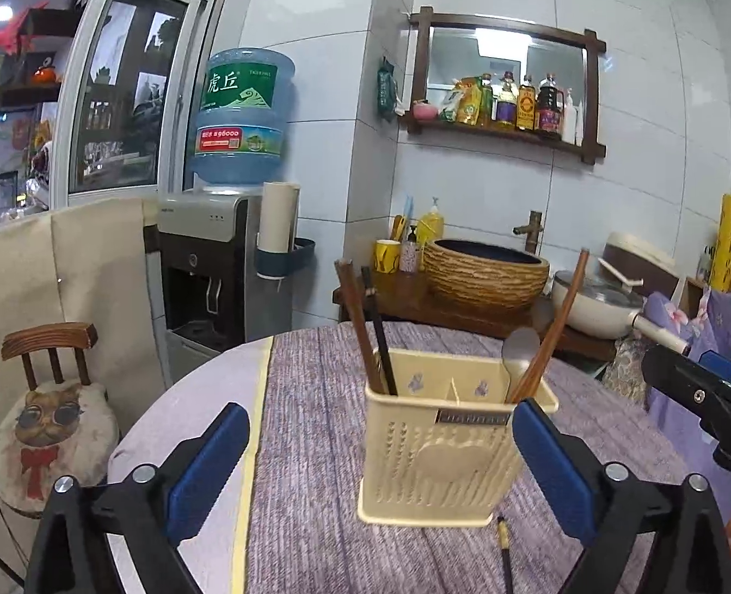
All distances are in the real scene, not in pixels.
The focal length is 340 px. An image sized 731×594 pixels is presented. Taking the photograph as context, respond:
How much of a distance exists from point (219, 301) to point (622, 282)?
1.08 meters

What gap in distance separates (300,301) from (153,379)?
553 mm

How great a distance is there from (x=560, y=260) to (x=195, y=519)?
127.6cm

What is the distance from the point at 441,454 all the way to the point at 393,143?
1139mm

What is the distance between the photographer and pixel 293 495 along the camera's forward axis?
0.28 m

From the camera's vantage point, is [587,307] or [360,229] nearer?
[587,307]

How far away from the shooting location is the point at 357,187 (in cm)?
93.6

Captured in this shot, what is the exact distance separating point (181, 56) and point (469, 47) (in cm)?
101.4

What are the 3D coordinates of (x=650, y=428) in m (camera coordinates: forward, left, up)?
(0.365, -0.467, -0.214)

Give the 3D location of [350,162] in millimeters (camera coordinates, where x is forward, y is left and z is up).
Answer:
(862, 43, 367)

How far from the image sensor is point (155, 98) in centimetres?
73.9

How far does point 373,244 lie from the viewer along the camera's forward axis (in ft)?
3.74

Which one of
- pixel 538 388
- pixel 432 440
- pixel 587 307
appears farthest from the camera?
pixel 587 307

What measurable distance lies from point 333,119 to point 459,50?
64.5 centimetres

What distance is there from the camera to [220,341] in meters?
0.87

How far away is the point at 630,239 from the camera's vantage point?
79.5 centimetres

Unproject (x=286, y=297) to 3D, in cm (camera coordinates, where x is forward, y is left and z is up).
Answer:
(99.4, 23.9, -0.2)

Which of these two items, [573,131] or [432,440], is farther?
[573,131]

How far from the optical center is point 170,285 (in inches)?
33.34

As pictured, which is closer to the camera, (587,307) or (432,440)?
(432,440)

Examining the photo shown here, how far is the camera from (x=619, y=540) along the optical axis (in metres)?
0.04

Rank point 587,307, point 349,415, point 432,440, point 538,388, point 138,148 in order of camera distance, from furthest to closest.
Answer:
point 138,148 → point 587,307 → point 349,415 → point 538,388 → point 432,440

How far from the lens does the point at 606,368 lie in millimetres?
696
